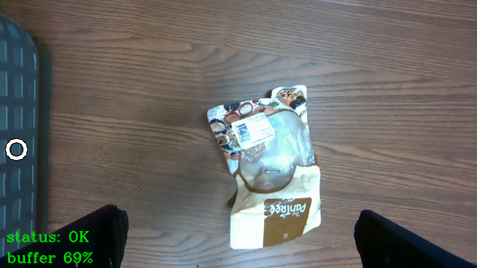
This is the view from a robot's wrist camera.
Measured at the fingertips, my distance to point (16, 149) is 0.313 meters.
